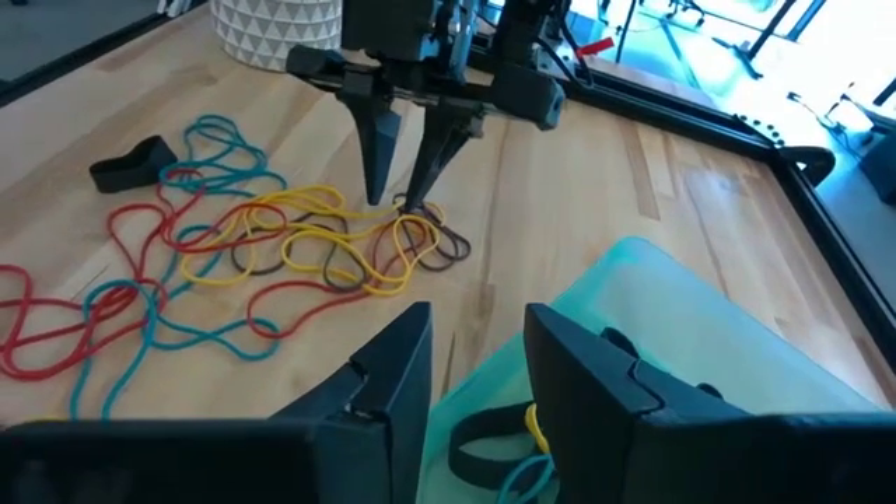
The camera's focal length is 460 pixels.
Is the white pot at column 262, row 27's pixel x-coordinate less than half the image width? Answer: yes
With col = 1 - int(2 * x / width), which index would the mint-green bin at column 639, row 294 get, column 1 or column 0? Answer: column 0
